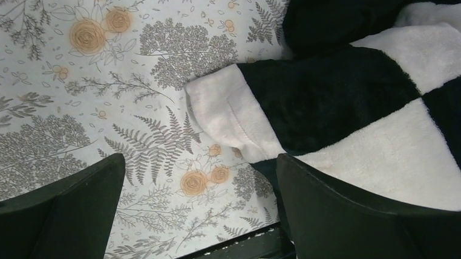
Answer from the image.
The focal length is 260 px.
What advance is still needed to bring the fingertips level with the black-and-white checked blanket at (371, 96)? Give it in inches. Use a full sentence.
The fingertips would draw even with the black-and-white checked blanket at (371, 96) after a forward move of 4.5 in.

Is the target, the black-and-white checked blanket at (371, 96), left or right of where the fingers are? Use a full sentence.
Aligning the TCP with the black-and-white checked blanket at (371, 96) requires a shift to the right.

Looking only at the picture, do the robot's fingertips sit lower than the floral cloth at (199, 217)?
No.

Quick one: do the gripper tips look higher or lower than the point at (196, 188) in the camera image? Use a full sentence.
The gripper tips are higher in the camera image.

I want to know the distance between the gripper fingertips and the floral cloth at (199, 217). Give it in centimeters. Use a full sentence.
The floral cloth at (199, 217) is located 27.6 cm from the end effector's fingertips.

